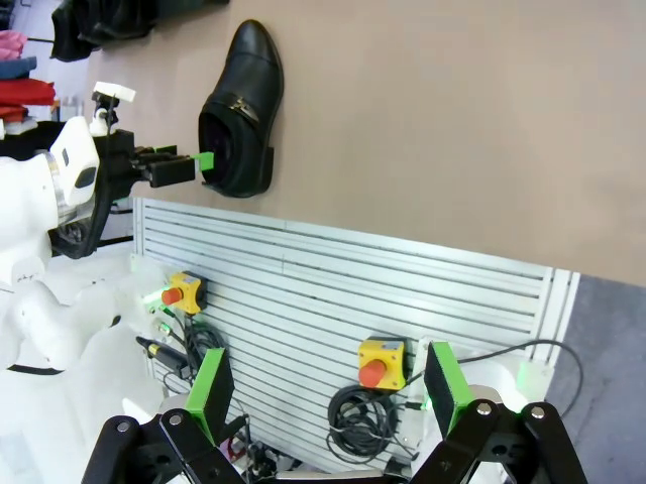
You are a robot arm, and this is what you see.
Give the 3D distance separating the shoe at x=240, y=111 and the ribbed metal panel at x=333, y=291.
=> About 0.371 m.
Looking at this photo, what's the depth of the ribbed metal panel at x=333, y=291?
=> That's 0.681 m.
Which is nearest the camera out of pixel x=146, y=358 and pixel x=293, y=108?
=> That would be pixel x=293, y=108.
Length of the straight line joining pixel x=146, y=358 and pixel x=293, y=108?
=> It's about 0.966 m.
